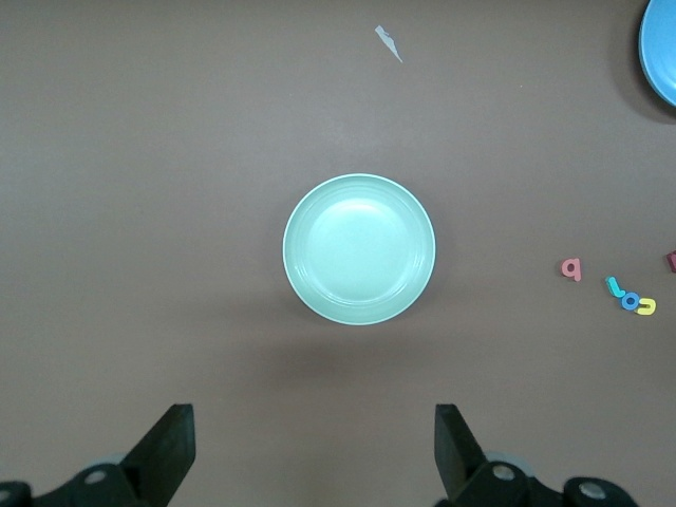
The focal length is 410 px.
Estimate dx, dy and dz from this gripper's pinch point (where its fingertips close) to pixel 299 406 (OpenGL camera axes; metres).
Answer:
(-0.049, -0.147, -0.415)

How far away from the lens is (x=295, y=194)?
1.785ft

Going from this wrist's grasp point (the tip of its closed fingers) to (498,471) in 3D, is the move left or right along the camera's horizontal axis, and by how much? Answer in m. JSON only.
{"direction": "right", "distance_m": 0.051}

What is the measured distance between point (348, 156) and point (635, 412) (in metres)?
0.549

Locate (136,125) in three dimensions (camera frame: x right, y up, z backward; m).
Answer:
(-0.267, 0.174, -0.531)

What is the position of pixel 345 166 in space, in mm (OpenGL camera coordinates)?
(6, 121, -541)

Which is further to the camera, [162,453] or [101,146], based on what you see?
[101,146]

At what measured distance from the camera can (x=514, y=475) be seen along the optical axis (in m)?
0.102

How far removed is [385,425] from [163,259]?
387 mm

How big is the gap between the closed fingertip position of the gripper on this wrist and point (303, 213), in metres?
0.390

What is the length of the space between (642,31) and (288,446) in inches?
28.09

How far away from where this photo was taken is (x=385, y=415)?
58.2 centimetres

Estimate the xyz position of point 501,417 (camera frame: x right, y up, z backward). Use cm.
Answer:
(23.0, -22.9, -58.4)

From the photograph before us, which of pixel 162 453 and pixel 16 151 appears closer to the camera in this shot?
pixel 162 453

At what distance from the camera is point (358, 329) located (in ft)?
1.858

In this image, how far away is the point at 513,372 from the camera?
1.891 feet

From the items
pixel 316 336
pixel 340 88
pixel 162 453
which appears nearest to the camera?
pixel 162 453

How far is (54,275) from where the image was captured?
553 millimetres

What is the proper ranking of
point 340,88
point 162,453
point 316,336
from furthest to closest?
point 316,336 > point 340,88 > point 162,453

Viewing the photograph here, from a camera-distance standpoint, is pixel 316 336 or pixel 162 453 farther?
pixel 316 336

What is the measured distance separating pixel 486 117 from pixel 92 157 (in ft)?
1.710

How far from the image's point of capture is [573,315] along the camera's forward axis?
0.568 metres

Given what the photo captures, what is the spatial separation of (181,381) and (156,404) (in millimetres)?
49

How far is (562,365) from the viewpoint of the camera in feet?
1.890

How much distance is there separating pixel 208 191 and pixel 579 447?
0.639m

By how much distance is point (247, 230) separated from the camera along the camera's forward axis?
1.801ft

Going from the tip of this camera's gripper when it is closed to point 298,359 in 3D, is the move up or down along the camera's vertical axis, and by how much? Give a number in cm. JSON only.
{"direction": "down", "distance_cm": 7.9}
